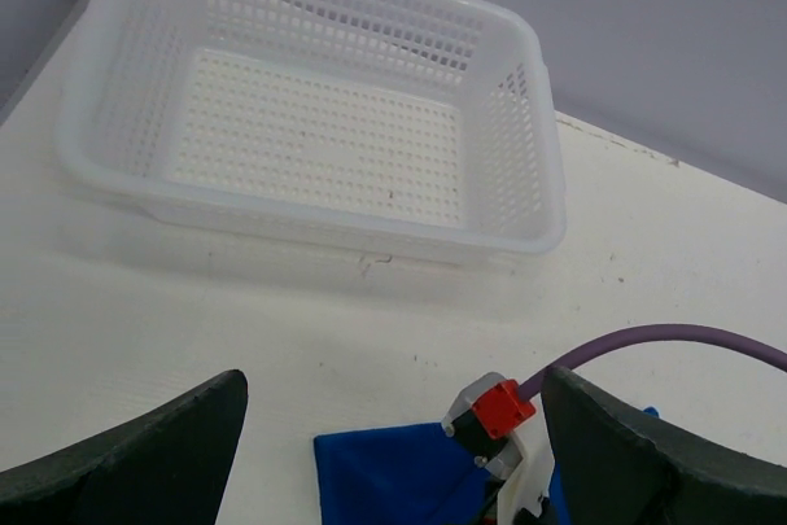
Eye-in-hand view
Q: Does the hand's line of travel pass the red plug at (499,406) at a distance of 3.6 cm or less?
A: no
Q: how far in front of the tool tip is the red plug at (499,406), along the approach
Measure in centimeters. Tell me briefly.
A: Roughly 2.8 cm.
